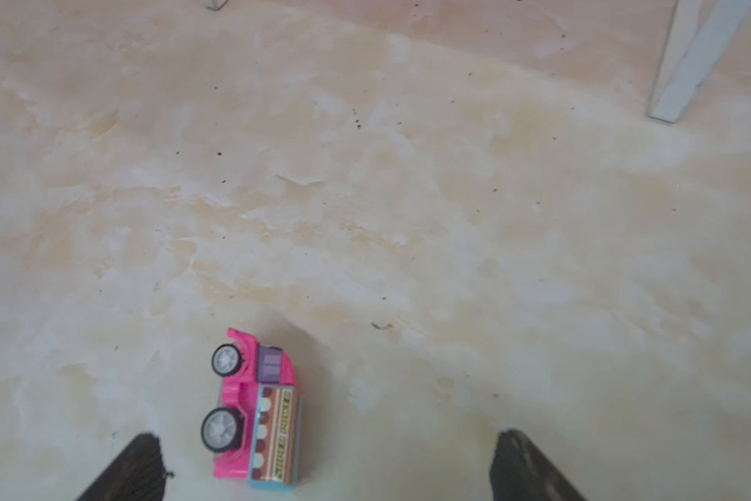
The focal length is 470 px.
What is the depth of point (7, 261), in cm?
25.1
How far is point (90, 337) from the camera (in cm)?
22.0
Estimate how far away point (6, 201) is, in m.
0.273
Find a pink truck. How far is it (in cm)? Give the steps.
Pixel: (248, 428)
Edges: (216, 407), (299, 412)
Size in the image = √((299 − 216)² + (412 − 407)²) = 83 px
Physical size ≈ 3.0 cm
Distance = focal length × physical size ÷ size in the image = 470 × 3.0 ÷ 83 = 17.0 cm
